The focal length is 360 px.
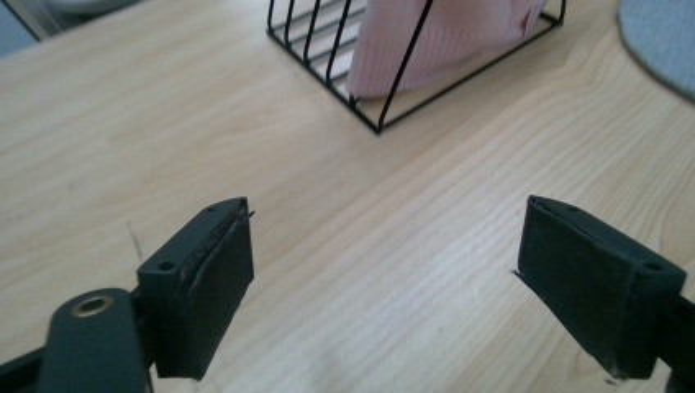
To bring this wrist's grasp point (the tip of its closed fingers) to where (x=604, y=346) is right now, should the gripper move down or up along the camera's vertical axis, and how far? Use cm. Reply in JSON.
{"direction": "down", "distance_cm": 2.3}

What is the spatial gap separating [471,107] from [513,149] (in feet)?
0.143

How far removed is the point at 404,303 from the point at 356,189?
0.072 meters

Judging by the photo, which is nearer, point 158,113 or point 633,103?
point 633,103

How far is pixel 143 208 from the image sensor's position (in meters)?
0.215

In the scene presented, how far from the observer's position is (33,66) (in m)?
0.314

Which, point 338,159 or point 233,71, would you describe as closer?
point 338,159

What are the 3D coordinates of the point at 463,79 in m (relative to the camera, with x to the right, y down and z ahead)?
(0.085, -0.084, 0.257)

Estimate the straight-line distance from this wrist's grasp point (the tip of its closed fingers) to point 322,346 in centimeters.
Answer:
8.3

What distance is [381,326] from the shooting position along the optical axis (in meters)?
0.165

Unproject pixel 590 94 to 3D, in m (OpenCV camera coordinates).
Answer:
(0.166, -0.069, 0.238)

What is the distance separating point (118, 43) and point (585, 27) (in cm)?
40.4

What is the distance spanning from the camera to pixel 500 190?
0.660ft

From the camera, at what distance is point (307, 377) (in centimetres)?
15.5

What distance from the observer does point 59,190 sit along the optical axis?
229 millimetres

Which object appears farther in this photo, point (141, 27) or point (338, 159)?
point (141, 27)

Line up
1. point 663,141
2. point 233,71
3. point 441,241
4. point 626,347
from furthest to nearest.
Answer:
point 233,71 → point 663,141 → point 441,241 → point 626,347

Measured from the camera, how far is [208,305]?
7.2 centimetres

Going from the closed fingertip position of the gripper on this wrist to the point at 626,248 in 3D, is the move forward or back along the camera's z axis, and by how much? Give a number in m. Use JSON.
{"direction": "back", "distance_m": 0.045}

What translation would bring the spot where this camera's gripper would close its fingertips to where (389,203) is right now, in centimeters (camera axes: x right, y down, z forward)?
(1.4, -0.2, 9.0)

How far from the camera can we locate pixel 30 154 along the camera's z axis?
0.822 ft

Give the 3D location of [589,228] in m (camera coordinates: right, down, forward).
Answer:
(0.052, 0.007, 0.076)

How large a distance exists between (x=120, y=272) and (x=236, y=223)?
0.147 metres

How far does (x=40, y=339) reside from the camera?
6.86 inches

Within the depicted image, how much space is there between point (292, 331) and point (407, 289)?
0.193 ft

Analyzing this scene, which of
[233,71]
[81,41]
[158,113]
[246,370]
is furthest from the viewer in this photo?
[81,41]

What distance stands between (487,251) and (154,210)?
0.631ft
